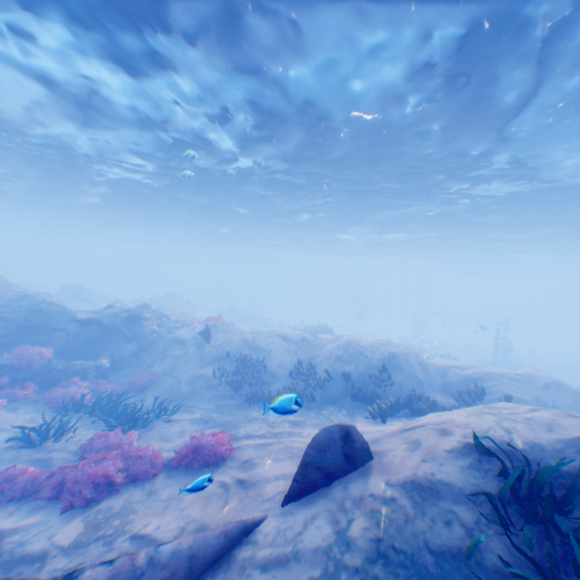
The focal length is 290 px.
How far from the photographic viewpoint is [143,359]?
15930 millimetres

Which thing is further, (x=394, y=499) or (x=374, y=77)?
(x=374, y=77)

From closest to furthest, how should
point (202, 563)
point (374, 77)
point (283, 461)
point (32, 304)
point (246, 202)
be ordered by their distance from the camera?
point (202, 563)
point (283, 461)
point (374, 77)
point (32, 304)
point (246, 202)

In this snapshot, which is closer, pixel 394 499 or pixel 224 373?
pixel 394 499

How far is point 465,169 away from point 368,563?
717 inches

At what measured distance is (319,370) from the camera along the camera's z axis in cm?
1364

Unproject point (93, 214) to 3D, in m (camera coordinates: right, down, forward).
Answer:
(-22.58, -8.71, 33.38)

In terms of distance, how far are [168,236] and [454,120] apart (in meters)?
41.5

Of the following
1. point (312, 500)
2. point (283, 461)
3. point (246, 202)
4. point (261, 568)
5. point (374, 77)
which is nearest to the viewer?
point (261, 568)

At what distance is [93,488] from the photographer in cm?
647

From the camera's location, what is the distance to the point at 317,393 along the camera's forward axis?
12.2 m

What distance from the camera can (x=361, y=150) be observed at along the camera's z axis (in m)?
14.8

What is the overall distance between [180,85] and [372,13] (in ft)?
23.2

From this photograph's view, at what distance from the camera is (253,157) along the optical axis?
16328 mm

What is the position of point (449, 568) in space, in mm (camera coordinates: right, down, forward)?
(1938, 3395, 3533)

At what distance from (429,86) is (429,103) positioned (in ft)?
3.16

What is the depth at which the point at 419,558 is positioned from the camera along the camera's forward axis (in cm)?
368

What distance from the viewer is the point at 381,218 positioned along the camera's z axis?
26875 mm

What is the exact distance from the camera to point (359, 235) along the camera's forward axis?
34.5 meters

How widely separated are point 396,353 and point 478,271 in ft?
196

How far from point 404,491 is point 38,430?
11134 millimetres

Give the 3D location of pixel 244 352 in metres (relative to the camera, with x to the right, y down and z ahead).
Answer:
(-2.32, 3.19, 14.69)

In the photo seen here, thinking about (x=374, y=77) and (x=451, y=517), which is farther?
(x=374, y=77)
